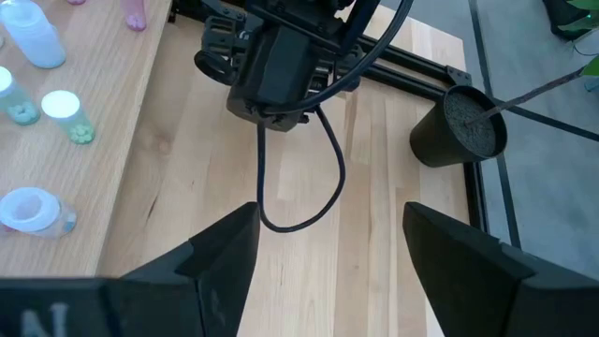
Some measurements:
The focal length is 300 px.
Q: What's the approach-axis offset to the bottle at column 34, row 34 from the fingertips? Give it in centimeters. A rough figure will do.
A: Roughly 21 centimeters
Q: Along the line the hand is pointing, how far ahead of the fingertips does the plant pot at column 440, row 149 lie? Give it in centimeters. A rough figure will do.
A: Roughly 35 centimeters
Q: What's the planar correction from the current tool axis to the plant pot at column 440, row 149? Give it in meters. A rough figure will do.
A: Right: 0.20 meters, down: 0.08 meters
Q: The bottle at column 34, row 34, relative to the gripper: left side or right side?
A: Left
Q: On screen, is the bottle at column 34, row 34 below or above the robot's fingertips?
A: Above
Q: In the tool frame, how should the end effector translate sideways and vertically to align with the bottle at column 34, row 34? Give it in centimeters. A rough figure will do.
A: Left: 27 centimeters, up: 8 centimeters
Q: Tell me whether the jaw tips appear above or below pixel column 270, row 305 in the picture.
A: Above
